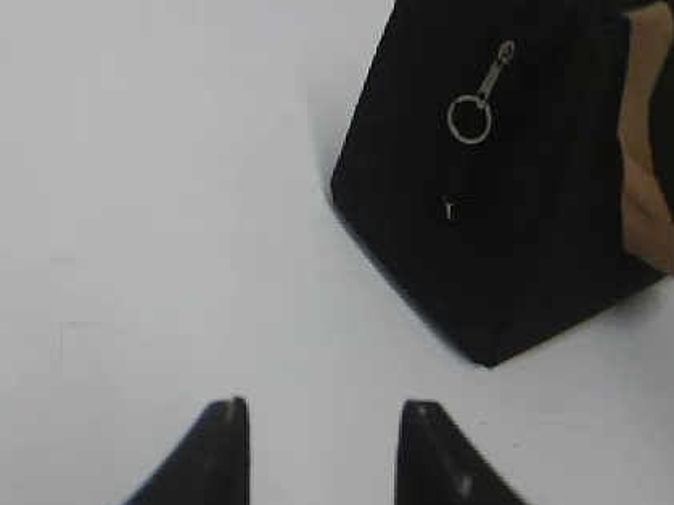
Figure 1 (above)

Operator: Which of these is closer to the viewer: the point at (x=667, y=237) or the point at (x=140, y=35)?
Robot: The point at (x=667, y=237)
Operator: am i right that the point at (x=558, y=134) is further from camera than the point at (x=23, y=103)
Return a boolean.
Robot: False
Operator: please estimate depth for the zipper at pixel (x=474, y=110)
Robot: Roughly 35.6 cm
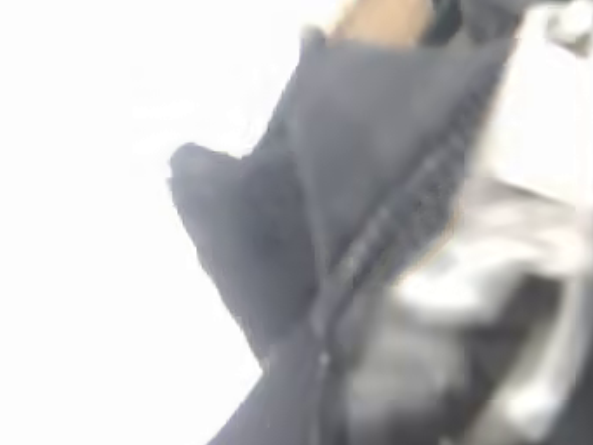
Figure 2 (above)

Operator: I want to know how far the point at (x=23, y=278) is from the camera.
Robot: Roughly 29.7 cm
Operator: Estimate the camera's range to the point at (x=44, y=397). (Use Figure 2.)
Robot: Roughly 27.9 cm
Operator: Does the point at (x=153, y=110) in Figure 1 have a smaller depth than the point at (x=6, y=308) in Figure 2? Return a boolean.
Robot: False
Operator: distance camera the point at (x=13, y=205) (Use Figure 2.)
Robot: Roughly 30.8 cm
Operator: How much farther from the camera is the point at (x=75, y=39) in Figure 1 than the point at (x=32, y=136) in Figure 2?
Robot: 29.1 cm
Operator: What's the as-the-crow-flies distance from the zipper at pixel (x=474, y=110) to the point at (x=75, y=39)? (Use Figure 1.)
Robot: Roughly 38.0 cm
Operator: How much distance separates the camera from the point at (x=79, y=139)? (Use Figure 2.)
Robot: Roughly 31.4 cm
